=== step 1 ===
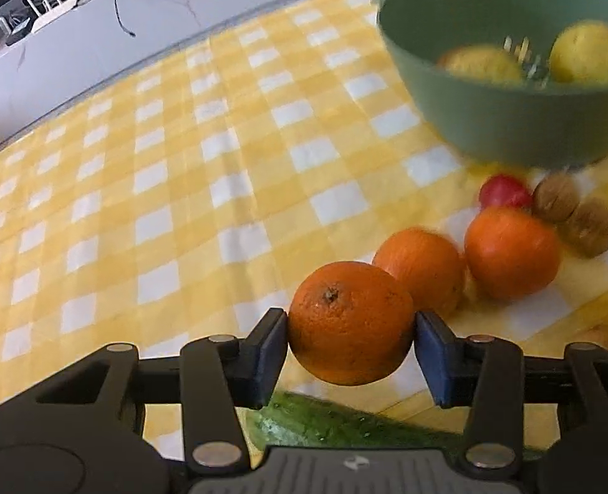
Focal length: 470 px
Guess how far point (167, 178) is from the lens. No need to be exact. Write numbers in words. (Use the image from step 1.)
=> Thirty-five centimetres.
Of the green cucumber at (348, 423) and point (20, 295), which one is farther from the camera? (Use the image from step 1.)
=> Point (20, 295).
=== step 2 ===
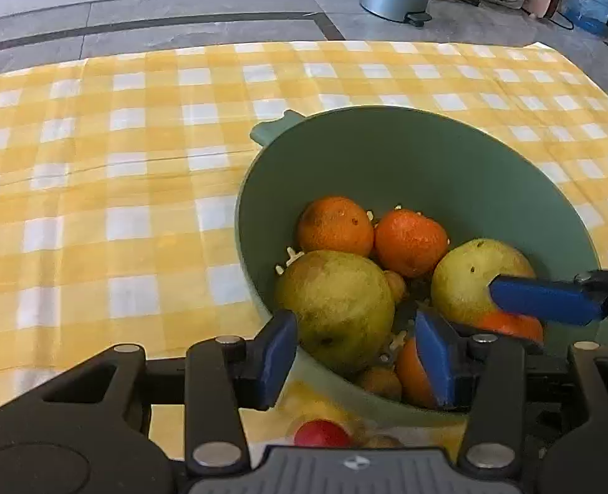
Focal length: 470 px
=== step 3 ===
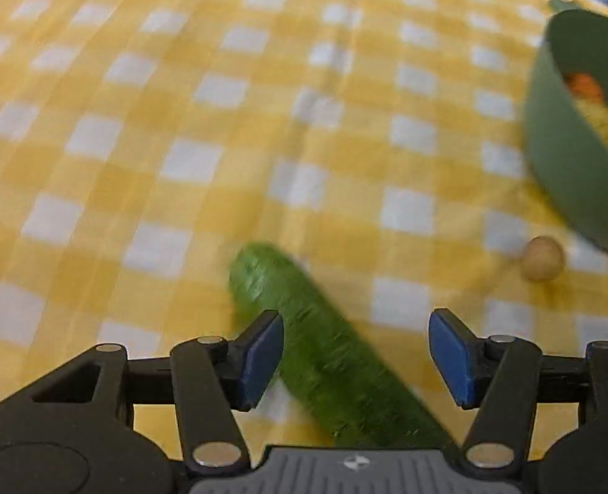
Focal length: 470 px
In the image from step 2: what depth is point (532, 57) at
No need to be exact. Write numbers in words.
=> Fifty-five centimetres.
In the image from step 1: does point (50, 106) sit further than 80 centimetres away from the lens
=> Yes.
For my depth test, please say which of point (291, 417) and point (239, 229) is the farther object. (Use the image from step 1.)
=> Point (239, 229).
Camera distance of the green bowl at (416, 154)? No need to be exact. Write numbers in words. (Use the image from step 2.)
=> Twenty-nine centimetres.
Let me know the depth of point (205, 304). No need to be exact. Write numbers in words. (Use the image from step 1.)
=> Twenty-six centimetres.
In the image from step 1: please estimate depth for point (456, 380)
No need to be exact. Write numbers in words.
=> Ten centimetres.
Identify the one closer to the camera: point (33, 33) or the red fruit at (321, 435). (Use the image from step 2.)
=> The red fruit at (321, 435).
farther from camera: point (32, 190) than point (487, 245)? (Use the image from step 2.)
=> Yes.
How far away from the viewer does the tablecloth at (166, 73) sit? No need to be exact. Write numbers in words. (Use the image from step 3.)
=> Twenty-seven centimetres.
